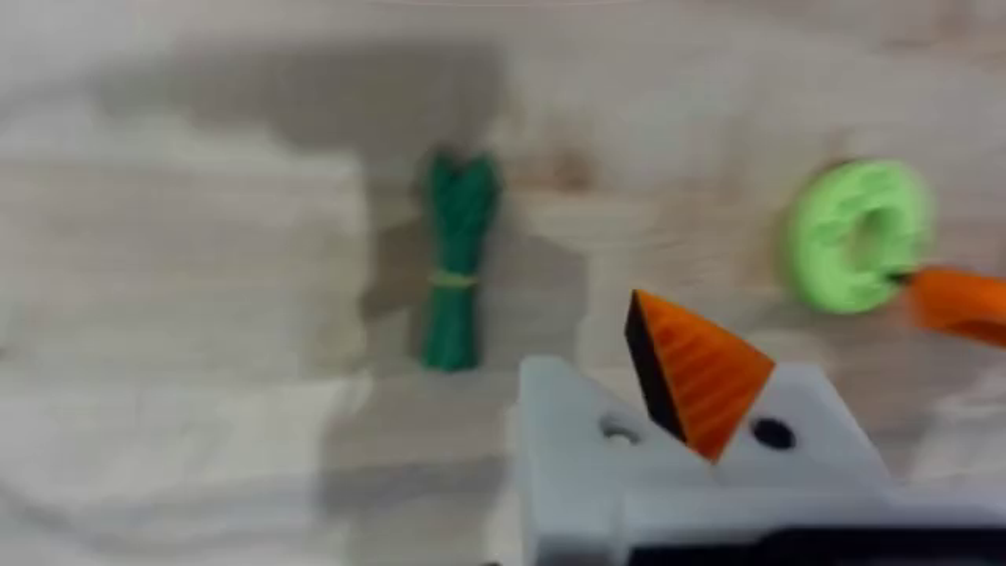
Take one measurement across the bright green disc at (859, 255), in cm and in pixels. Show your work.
Actual span ≈ 8.9 cm
Edge pixels: (859, 162), (859, 312)
Span in the image = 312 − 162 = 150 px
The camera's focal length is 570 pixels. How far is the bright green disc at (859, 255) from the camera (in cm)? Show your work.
Distance = focal length × actual span / span in the image = 570 × 8.9 / 150 = 33.8 cm
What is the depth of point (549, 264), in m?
0.293
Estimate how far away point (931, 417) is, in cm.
41.6
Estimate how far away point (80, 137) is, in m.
0.219
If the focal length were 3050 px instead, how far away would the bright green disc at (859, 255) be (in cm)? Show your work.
Distance = focal length × actual span / span in the image = 3050 × 8.9 / 150 = 181.0 cm
